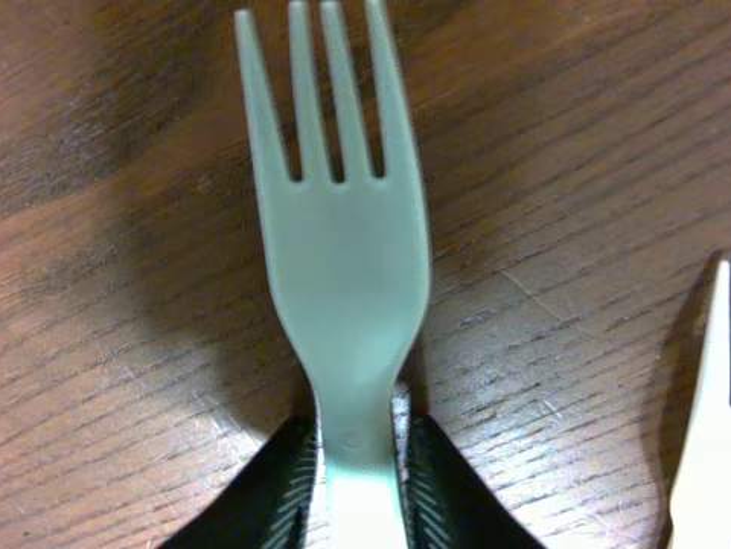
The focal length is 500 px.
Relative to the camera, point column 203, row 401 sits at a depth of 9.4 centimeters.
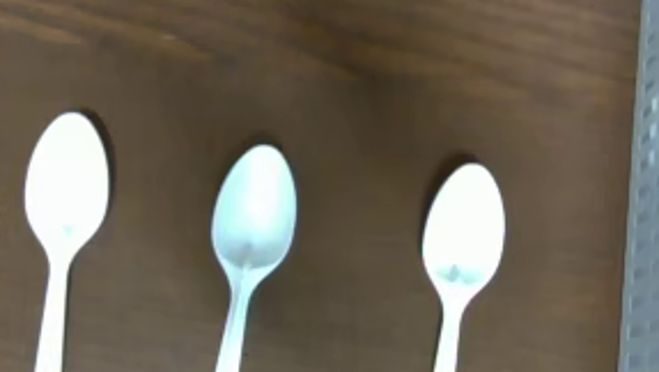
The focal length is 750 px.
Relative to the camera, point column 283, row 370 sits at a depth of 33.3 centimeters.
